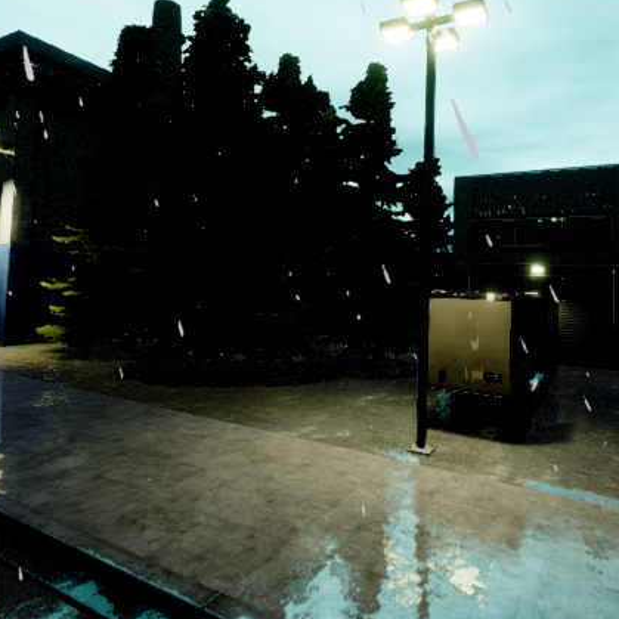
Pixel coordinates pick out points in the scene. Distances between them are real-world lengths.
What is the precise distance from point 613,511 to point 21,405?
1388 cm

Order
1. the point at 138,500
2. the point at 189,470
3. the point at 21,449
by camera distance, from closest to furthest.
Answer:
1. the point at 138,500
2. the point at 189,470
3. the point at 21,449

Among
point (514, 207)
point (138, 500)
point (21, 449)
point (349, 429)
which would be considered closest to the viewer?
point (138, 500)

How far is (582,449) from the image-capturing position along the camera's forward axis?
1113cm

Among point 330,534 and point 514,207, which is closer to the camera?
point 330,534

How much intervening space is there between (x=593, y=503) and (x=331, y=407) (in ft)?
24.7

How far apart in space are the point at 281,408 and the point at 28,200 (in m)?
19.8

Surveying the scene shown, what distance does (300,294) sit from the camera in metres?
19.2

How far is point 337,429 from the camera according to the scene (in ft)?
40.7

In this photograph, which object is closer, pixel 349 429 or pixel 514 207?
pixel 349 429

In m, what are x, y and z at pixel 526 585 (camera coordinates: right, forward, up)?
(2.62, 5.84, -3.26)

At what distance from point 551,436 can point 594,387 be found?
7981 millimetres

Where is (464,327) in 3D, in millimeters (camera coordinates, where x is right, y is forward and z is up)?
(3965, 11830, -405)

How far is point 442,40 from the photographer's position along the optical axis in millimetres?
10928

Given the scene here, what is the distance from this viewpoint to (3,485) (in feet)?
27.9

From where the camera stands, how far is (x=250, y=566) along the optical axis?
245 inches

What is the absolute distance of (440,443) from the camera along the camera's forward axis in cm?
1139

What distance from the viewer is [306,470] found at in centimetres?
926

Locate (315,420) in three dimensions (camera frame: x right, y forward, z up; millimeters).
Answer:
(221, 13147, -2925)

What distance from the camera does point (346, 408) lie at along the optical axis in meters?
14.4

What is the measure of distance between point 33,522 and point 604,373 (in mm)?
22935

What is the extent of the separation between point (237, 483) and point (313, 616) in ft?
11.7
